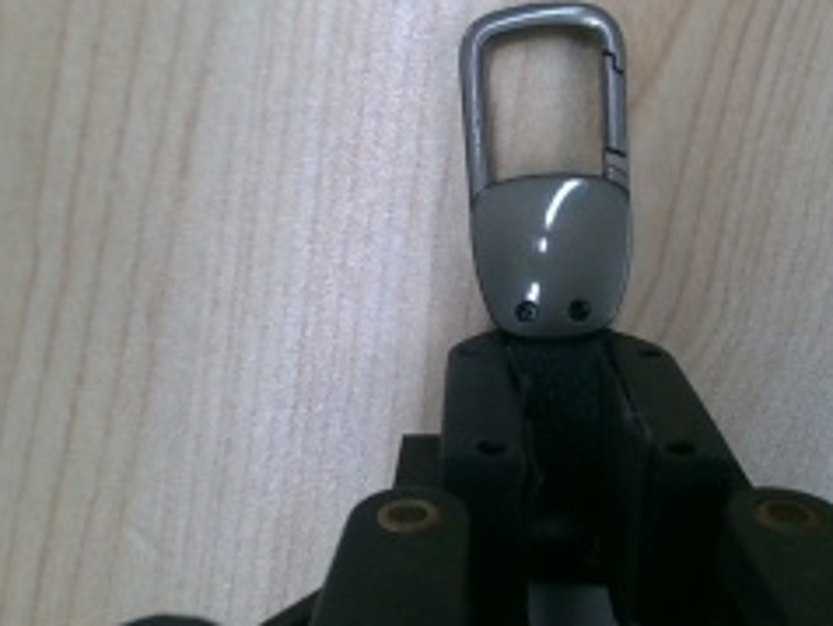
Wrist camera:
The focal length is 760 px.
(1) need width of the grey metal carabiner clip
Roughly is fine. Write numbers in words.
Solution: two centimetres
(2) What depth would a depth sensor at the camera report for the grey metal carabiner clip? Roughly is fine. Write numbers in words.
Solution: eight centimetres
